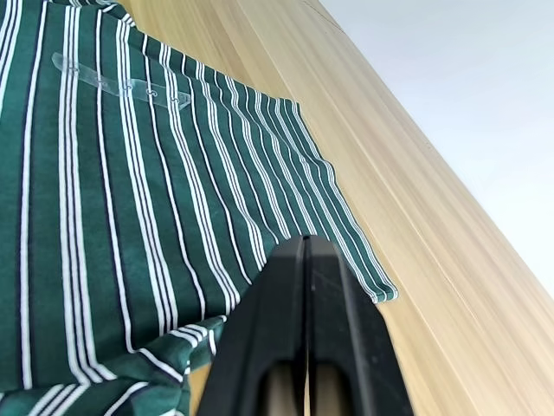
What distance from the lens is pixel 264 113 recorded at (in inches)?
14.13

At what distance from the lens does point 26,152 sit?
0.155 m

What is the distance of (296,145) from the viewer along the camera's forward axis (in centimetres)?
36.6

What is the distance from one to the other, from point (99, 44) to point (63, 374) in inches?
10.63

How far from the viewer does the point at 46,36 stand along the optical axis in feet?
0.686

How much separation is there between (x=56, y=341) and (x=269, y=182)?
0.212 metres

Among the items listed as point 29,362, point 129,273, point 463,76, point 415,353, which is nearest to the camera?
point 29,362

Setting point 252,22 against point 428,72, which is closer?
point 252,22

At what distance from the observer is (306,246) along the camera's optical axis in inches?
3.13

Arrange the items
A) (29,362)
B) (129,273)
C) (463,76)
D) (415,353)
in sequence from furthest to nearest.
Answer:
(463,76), (415,353), (129,273), (29,362)

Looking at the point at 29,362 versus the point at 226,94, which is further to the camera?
the point at 226,94

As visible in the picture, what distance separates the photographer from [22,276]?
0.412ft

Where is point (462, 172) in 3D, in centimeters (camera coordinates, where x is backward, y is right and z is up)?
(-68.4, 46.7, 12.9)

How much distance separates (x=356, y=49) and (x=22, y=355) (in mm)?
957

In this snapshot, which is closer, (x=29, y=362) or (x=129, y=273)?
(x=29, y=362)

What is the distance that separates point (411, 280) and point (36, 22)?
1.513ft

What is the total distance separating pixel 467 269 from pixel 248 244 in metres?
0.430

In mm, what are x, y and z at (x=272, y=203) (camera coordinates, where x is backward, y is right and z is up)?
(-266, -11, 20)

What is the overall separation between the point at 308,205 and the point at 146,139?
6.81 inches

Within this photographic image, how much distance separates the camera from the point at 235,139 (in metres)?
0.290

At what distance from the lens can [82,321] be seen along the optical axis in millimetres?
130

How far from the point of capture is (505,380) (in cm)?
33.3

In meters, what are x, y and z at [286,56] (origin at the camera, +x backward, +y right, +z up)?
(-0.498, 0.006, 0.314)
